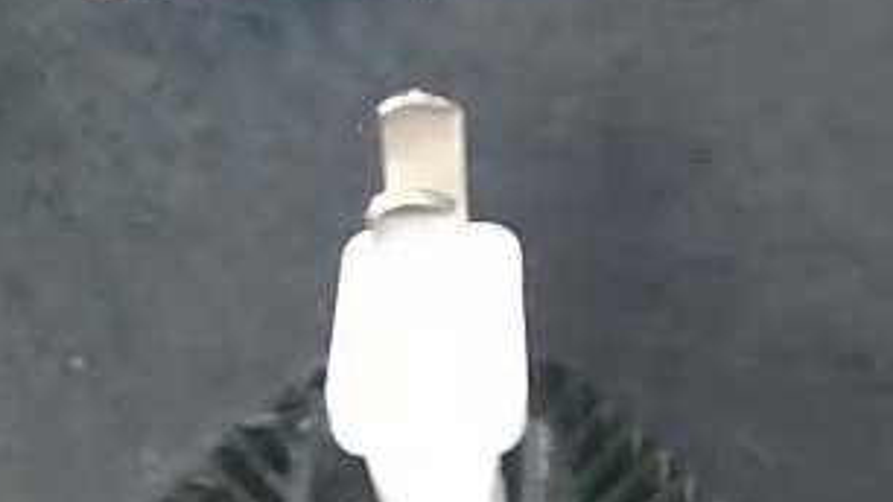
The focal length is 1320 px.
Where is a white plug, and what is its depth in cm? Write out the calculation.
Pixel: (427, 351)
Opposite edges: (328, 375), (526, 375)
Apparent span = 526 − 328 = 198 px
True span ≈ 1.6 cm
Depth = focal length × true span ÷ apparent span = 1320 × 1.6 ÷ 198 = 10.7 cm
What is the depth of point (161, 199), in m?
0.130
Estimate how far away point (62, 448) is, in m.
0.141
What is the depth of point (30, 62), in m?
0.124
